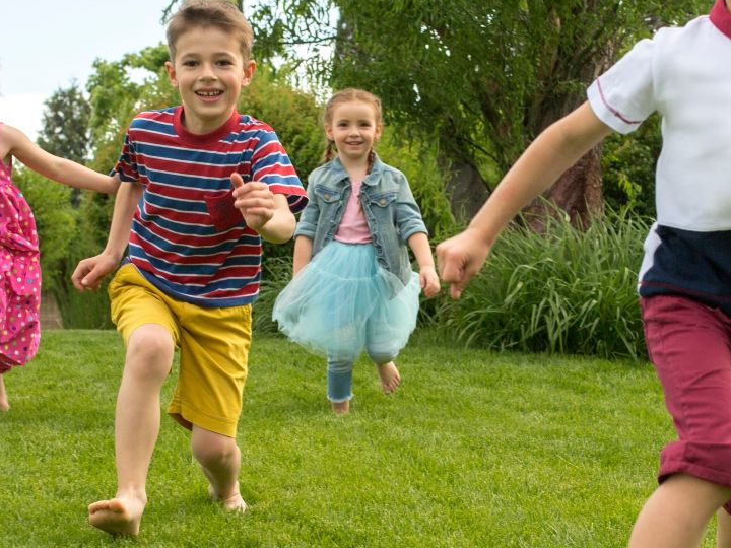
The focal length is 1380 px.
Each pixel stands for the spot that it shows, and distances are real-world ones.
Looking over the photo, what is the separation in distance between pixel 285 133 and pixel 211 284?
11084 millimetres

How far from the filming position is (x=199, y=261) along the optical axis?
15.7 feet

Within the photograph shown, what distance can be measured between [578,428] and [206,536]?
129 inches

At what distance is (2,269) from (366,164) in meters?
2.13

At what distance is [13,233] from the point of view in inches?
281

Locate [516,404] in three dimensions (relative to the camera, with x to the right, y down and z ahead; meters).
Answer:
(0.90, 0.78, 8.21)

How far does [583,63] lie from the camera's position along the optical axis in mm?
14677

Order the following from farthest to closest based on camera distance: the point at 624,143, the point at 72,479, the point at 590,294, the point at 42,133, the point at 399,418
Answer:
1. the point at 42,133
2. the point at 624,143
3. the point at 590,294
4. the point at 399,418
5. the point at 72,479

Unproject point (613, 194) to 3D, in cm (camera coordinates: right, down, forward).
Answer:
(317, -102, 1751)

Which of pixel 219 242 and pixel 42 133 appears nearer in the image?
pixel 219 242

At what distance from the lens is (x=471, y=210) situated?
1689 cm

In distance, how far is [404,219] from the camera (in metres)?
7.68

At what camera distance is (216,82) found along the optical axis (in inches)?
183

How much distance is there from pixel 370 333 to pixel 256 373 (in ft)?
6.57

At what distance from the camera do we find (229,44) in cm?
467

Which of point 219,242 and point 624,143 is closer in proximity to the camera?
point 219,242

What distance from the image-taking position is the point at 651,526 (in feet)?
8.84

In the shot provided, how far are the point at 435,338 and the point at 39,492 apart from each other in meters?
7.53

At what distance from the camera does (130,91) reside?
32362 mm

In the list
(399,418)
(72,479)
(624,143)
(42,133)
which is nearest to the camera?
(72,479)

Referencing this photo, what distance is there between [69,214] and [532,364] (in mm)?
11177

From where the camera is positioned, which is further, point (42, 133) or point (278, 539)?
point (42, 133)

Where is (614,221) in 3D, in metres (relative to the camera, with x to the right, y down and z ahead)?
(2.59, -0.54, 14.25)
